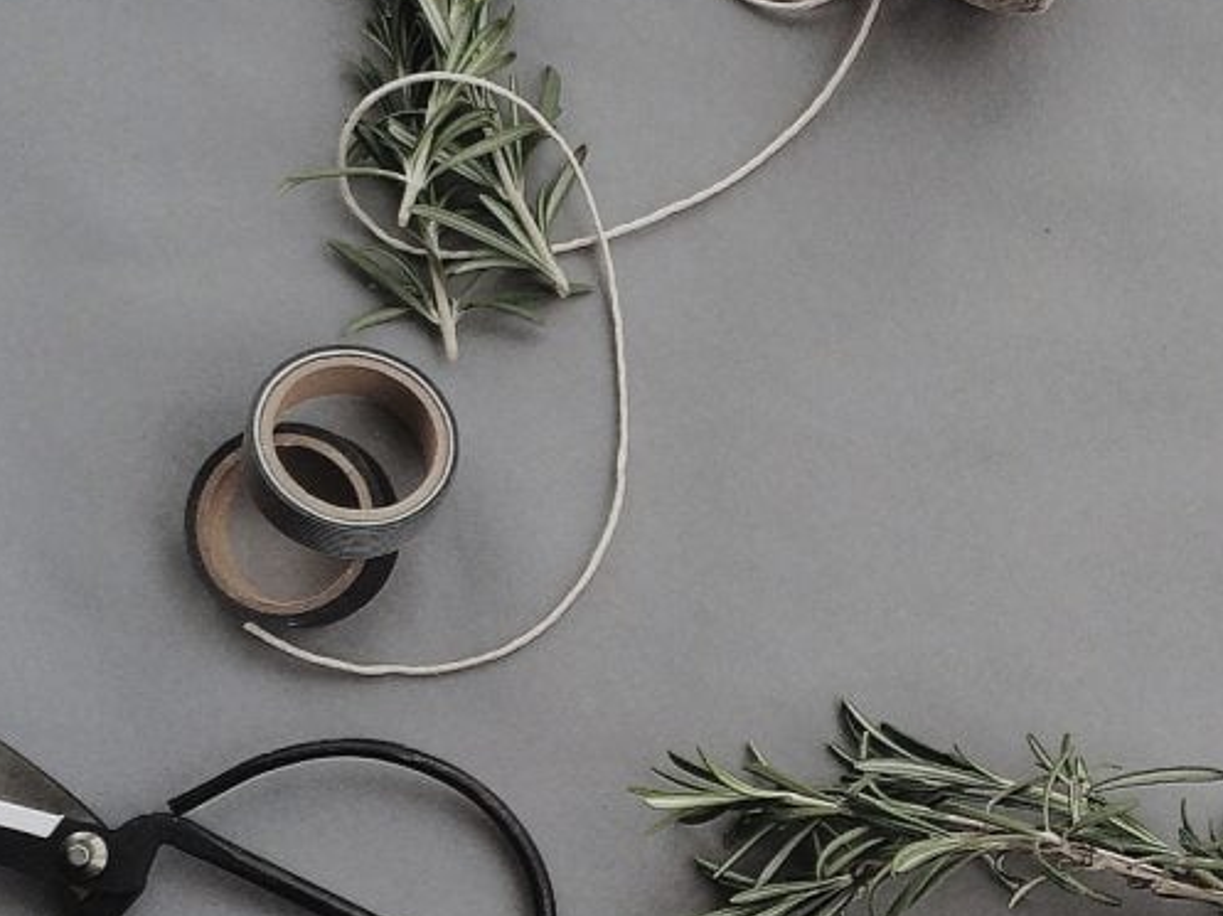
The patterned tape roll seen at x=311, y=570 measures 5 cm across.
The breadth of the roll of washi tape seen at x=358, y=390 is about 5 cm.
